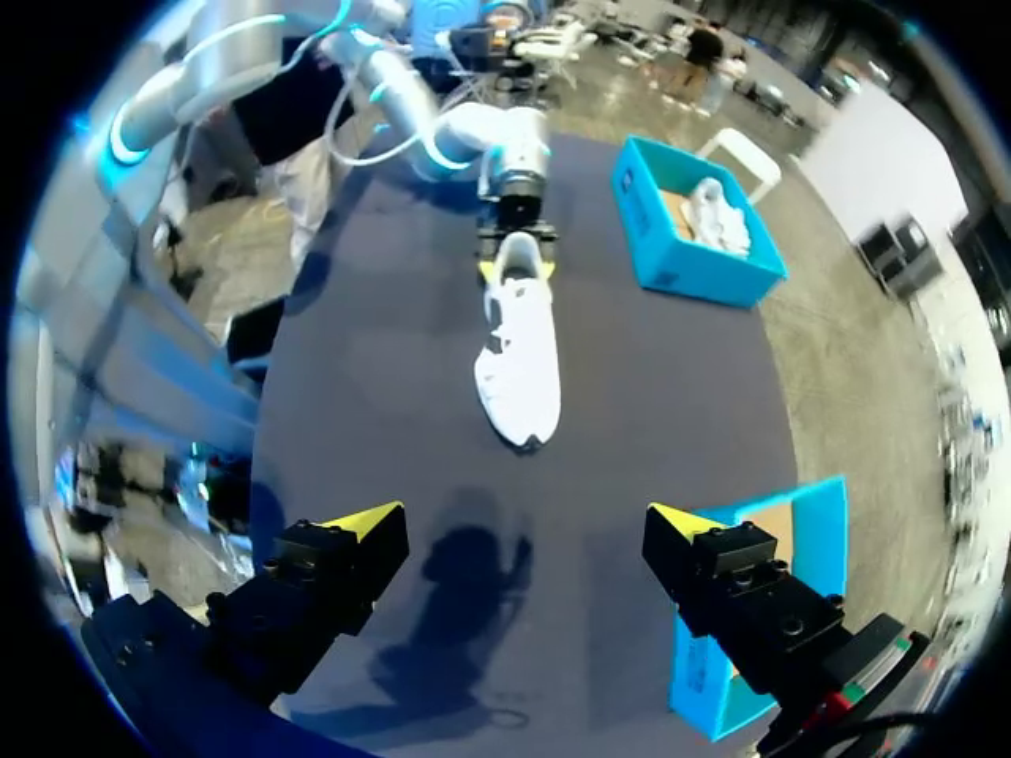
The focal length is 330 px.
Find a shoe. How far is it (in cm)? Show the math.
Pixel: (517, 382)
Opposite edges: (486, 344), (555, 338)
Span in pixels = √((555 − 486)² + (344 − 338)²) = 69 px
True span ≈ 9.0 cm
Distance from the camera = focal length × true span ÷ span in pixels = 330 × 9.0 ÷ 69 = 43.0 cm
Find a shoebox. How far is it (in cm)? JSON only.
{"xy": [643, 204], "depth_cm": 53.8}
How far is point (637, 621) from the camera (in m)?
0.381
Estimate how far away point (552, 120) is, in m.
2.172
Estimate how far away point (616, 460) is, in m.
0.462
